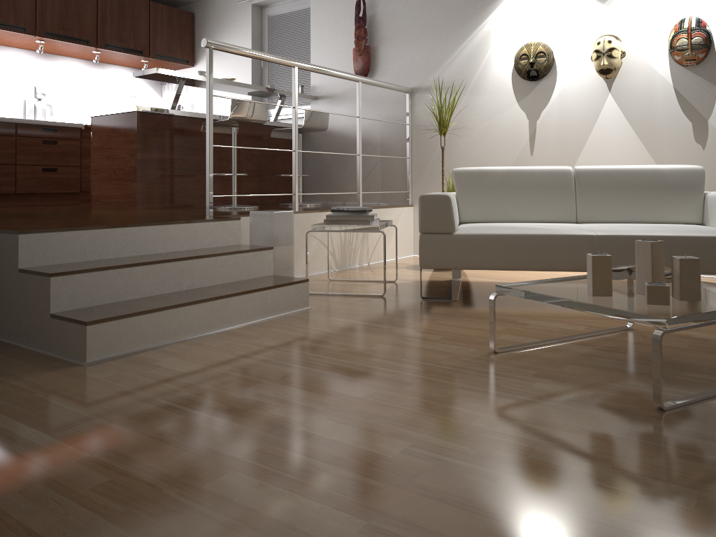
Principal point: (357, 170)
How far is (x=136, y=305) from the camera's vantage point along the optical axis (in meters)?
2.45

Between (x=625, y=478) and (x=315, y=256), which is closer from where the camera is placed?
(x=625, y=478)

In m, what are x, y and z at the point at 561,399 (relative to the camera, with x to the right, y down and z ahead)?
(0.59, 0.67, 1.78)

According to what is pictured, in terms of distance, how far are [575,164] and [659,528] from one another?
147 inches

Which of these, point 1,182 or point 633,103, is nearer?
point 633,103

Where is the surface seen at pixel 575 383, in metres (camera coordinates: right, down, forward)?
(0.68, 0.67, 1.92)

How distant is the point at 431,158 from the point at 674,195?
2.16 m

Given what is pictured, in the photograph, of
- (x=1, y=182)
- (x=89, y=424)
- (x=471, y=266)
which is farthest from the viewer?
(x=1, y=182)

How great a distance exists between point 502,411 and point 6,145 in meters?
5.28

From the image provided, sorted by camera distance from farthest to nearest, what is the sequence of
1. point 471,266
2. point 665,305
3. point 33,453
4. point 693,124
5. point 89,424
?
1. point 693,124
2. point 471,266
3. point 665,305
4. point 89,424
5. point 33,453

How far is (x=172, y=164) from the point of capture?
4904mm

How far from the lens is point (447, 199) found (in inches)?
125

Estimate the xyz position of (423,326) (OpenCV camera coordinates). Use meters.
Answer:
(0.29, 0.69, 2.71)

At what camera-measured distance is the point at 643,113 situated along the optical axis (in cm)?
434

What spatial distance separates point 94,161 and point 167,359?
322 cm

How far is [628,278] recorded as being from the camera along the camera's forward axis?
93.8 inches

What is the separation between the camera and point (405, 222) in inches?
210

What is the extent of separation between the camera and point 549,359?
220 cm

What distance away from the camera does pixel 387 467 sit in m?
1.36

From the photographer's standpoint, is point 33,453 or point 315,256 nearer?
point 33,453

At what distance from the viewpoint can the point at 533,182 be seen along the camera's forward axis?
12.2 ft

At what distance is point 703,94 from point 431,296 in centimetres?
237

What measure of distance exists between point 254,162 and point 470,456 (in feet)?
14.6
